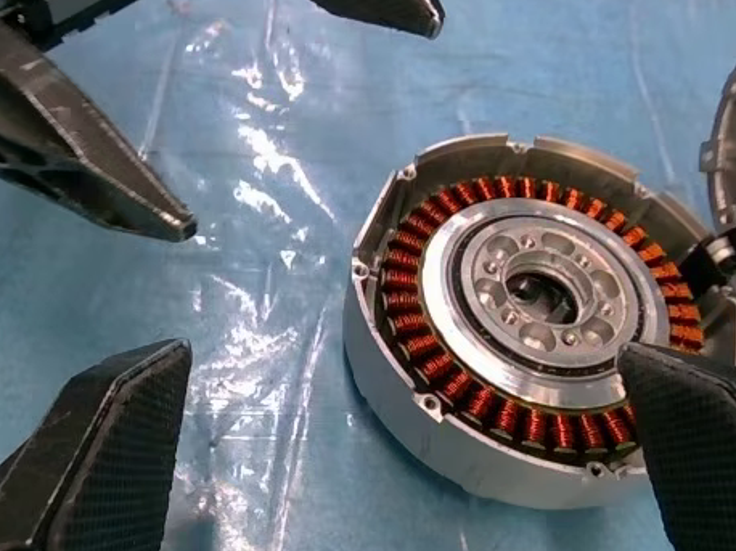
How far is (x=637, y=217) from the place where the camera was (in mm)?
171

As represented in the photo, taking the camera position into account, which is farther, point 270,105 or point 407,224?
point 270,105

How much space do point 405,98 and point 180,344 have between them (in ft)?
0.50

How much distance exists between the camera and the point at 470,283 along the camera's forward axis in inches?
5.75

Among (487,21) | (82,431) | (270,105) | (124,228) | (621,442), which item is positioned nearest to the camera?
(82,431)

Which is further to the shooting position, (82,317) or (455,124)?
(455,124)

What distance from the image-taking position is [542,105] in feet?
0.76

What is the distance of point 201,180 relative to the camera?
0.19 meters

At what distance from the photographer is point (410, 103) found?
22.2 centimetres

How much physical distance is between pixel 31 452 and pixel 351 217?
13.3cm

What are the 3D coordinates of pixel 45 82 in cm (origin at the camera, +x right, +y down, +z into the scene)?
(-4.8, -2.9, 9.2)

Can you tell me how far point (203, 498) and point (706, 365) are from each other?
103 mm

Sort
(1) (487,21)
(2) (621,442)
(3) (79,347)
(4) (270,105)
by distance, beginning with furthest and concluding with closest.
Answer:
1. (1) (487,21)
2. (4) (270,105)
3. (3) (79,347)
4. (2) (621,442)

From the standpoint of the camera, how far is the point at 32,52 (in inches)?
3.70

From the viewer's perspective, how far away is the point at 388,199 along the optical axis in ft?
0.51

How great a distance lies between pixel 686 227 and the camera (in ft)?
0.53

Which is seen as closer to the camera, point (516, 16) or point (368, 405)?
point (368, 405)

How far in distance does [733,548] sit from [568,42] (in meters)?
0.22

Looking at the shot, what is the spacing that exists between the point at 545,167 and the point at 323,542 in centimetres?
11.3

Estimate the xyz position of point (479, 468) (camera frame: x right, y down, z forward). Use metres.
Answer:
(0.023, 0.040, 0.129)

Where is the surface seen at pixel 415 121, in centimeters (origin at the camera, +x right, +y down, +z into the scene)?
(1.6, -5.2, 21.7)

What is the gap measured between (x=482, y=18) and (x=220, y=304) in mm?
166

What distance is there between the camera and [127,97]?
0.21 metres
